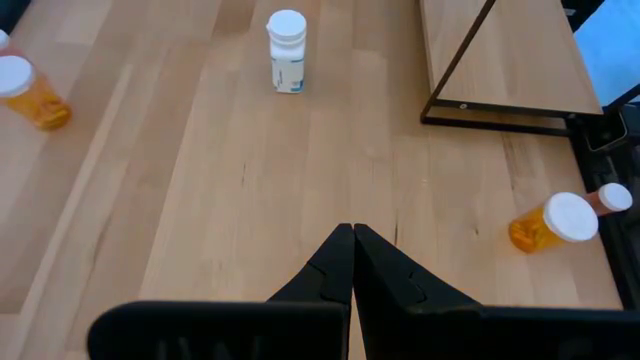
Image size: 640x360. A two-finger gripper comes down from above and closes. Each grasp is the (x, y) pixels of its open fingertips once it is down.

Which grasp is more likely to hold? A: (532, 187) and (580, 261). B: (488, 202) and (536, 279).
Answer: A

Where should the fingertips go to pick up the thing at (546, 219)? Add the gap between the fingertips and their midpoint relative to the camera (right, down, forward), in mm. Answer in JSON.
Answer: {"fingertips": [[530, 194], [570, 257]], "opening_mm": 67, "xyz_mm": [221, 40, 312]}

